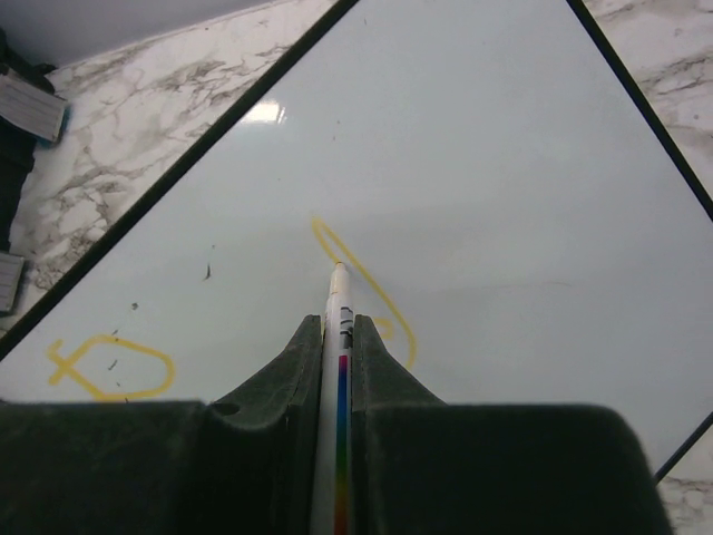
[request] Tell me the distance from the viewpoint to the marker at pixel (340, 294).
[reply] 16.3 cm
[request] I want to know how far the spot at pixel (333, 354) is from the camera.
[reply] 12.6 cm
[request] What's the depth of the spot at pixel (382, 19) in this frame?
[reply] 17.4 cm
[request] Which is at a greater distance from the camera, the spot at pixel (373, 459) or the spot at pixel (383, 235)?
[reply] The spot at pixel (383, 235)
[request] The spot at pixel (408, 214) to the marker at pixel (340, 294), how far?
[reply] 5.2 cm
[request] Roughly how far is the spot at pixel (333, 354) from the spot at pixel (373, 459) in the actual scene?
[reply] 8.7 cm
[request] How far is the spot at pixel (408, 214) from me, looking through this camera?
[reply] 19.1 cm
